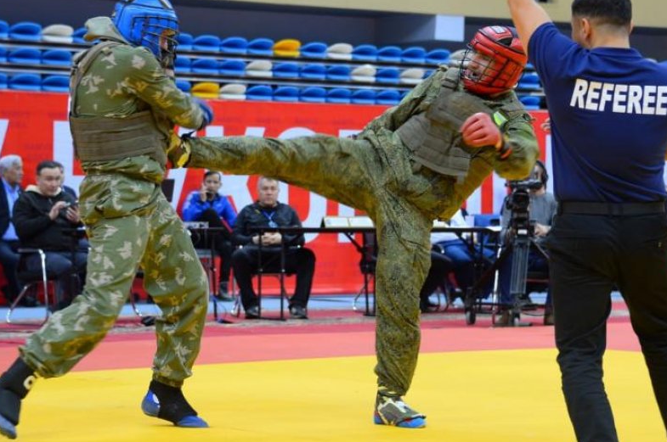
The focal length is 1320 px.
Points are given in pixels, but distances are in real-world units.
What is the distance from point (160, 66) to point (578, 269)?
2209mm

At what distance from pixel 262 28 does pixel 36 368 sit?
17532 mm

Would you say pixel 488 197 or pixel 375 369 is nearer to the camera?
pixel 375 369

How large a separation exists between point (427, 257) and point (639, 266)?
167 cm

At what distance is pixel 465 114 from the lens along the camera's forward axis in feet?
21.7

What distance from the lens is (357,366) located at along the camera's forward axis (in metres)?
9.41

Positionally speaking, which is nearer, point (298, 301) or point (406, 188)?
point (406, 188)

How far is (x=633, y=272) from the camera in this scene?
202 inches

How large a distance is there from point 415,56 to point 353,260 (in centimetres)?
589

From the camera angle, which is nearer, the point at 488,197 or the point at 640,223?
the point at 640,223

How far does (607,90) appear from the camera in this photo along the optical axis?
5087mm

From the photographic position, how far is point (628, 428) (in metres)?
6.66

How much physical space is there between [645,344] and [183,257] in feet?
7.33

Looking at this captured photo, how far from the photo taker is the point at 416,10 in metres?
22.2

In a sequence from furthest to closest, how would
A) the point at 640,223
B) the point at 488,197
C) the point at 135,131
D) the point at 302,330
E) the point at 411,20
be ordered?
1. the point at 411,20
2. the point at 488,197
3. the point at 302,330
4. the point at 135,131
5. the point at 640,223

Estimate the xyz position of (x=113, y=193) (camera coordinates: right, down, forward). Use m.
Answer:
(-1.02, -0.13, 6.06)

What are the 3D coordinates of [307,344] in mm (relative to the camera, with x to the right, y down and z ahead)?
(-221, 1032, 11083)

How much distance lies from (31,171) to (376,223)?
343 inches

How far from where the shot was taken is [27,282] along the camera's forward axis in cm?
1292

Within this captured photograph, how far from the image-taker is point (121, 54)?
603cm

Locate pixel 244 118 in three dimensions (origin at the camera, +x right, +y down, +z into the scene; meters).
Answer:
(-1.08, -1.25, 15.98)

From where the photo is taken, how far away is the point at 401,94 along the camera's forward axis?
20.6 meters

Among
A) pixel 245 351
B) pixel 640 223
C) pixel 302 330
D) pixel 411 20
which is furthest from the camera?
pixel 411 20
